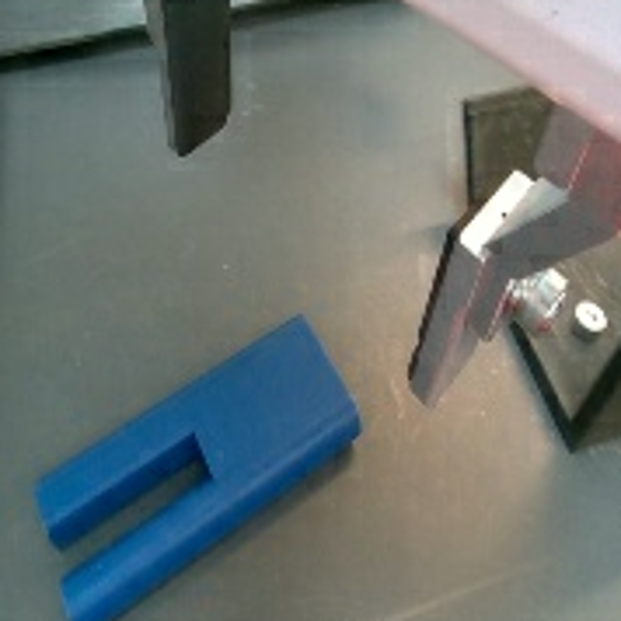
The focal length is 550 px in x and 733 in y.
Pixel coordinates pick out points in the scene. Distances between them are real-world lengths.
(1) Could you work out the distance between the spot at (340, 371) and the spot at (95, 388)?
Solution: It's about 0.091 metres.
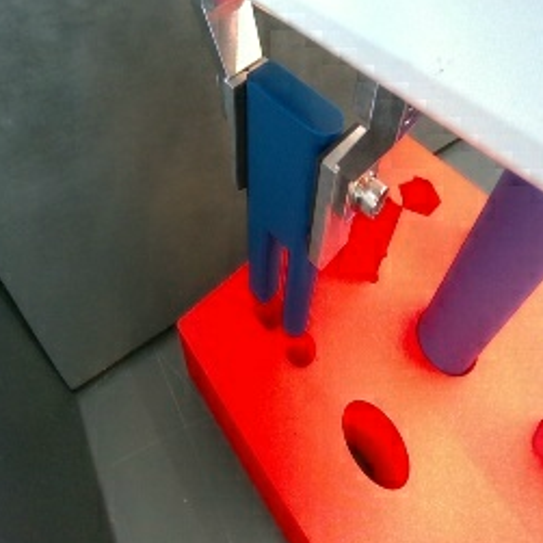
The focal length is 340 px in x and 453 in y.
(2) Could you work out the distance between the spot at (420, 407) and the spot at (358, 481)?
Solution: It's about 0.047 metres.
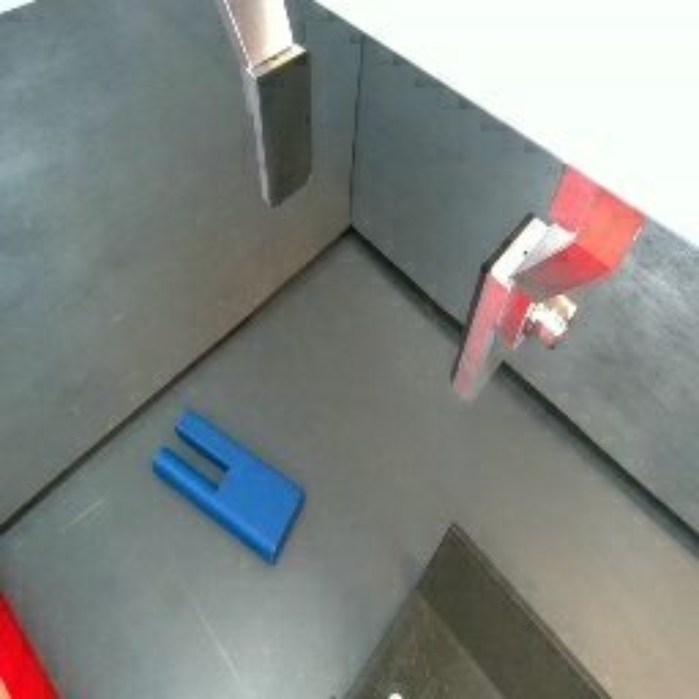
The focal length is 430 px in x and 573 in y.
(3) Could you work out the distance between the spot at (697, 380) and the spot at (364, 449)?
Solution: It's about 0.222 metres.
